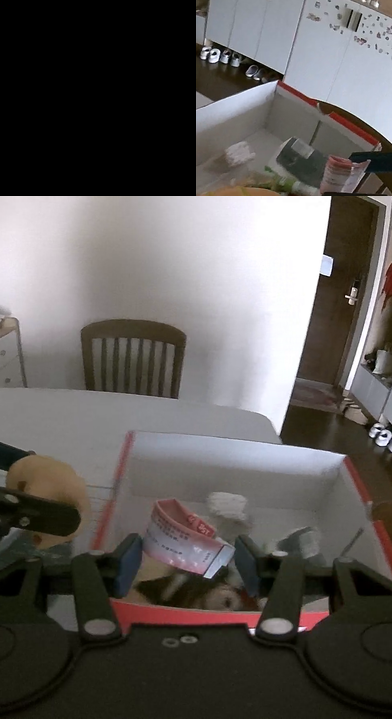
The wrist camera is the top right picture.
- camera-to-packet at [339, 173] distance: 18.9 centimetres
- point [378, 104] vs the dark pouch at [300, 159] farther: point [378, 104]
- the white wad at [239, 153] depth (from camera): 34.1 centimetres
- 3D distance between point [297, 141] and the white wad at [239, 153]: 9.9 centimetres
